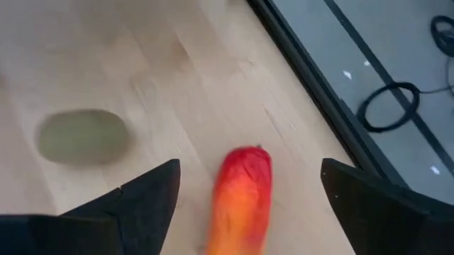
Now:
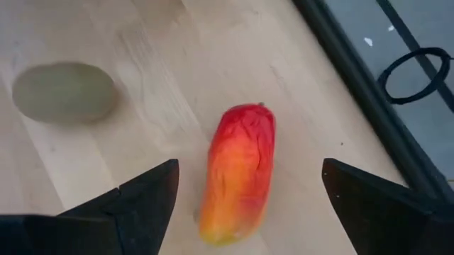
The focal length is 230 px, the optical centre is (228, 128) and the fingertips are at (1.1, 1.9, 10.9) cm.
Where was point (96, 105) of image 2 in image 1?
[110, 149]
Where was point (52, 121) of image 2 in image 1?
[68, 162]
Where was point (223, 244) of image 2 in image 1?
out of view
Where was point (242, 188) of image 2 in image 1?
[246, 225]
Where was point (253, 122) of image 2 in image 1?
[253, 164]
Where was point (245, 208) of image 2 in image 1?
[248, 243]
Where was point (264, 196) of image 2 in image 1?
[265, 231]
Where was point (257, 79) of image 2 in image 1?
[253, 121]
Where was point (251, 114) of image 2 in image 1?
[251, 157]
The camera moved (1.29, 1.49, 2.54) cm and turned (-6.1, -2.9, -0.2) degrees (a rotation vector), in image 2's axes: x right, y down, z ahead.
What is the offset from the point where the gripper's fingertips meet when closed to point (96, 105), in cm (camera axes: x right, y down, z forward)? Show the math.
Match in image 1: (110, 149)
Lens distortion: small
With the camera's turn undone = (110, 149) rotated by (6.1, 2.9, 0.2) degrees = (125, 124)
Disparity in x = 125 − 96 = 29 px
Pixels from centre = 125 − 228 = -103 px
Depth = (focal length × move right − pixels from centre × move ahead) / disparity = (230 × 1.29 − (-103) × 2.54) / 29 = (296.7 − (-261.62)) / 29 = 558.32 / 29 = 19.3 cm
Right of the camera = (x − centre x) × depth / focal length = (96 − 228) × 19.3 / 230 = -11.1 cm
Down from the camera = (y − centre y) × depth / focal length = (105 − 128) × 19.3 / 230 = -1.9 cm
Offset = (right, down, depth) − fingertips = (-11.1, -1.9, 19.3) − (1.1, 1.9, 10.9) = (-12.2, -3.8, 8.4) cm
Would closing now pinch that exact spot? no
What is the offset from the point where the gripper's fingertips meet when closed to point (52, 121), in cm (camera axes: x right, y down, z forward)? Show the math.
Match in image 1: (68, 162)
Lens distortion: small
With the camera's turn undone = (68, 162) rotated by (6.1, 2.9, 0.2) degrees = (86, 136)
Disparity in x = 86 − 52 = 34 px
Pixels from centre = 86 − 228 = -142 px
Depth = (focal length × move right − pixels from centre × move ahead) / disparity = (230 × 1.29 − (-142) × 2.54) / 34 = (296.7 − (-360.68)) / 34 = 657.38 / 34 = 19.3 cm
Right of the camera ≈ -15.0 cm
Down from the camera ≈ -0.6 cm
Offset = (right, down, depth) − fingertips = (-15.0, -0.6, 19.3) − (1.1, 1.9, 10.9) = (-16.1, -2.5, 8.4) cm
Would closing now pinch that exact spot? no
